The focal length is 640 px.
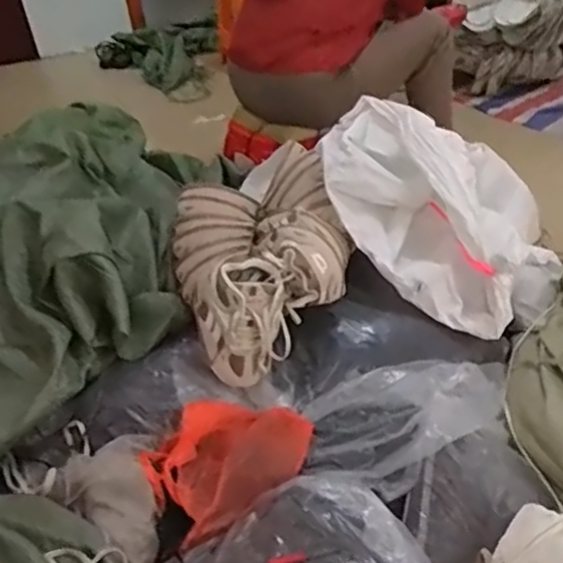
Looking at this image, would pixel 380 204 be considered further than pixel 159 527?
Yes

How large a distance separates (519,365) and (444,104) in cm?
108.3

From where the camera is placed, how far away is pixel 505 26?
2.324 meters

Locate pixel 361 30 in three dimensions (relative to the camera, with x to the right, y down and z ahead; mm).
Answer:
(202, -630, 1610)

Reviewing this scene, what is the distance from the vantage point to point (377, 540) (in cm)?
85.6

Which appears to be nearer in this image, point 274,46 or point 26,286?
point 26,286

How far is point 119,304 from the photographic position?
1.160m

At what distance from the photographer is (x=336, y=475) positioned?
3.290ft

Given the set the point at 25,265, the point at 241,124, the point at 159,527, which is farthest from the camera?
the point at 241,124

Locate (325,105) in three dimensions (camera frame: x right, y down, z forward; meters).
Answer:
(0.119, -0.470, 1.713)

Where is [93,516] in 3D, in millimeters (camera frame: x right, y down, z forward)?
(-271, 341, 930)

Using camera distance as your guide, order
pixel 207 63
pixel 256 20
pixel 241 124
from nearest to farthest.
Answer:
pixel 256 20 < pixel 241 124 < pixel 207 63

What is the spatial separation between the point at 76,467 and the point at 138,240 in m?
0.481

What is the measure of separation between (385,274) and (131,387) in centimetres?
48.4

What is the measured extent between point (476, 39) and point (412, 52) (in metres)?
0.792

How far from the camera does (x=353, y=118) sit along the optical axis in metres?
1.272

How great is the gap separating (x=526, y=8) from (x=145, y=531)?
93.56 inches

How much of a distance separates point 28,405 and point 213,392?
29.0 centimetres

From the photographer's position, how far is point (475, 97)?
98.78 inches

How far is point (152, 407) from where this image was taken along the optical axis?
1029mm

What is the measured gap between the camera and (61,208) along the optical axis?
1175mm

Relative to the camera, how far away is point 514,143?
215.6 cm

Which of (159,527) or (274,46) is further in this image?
(274,46)
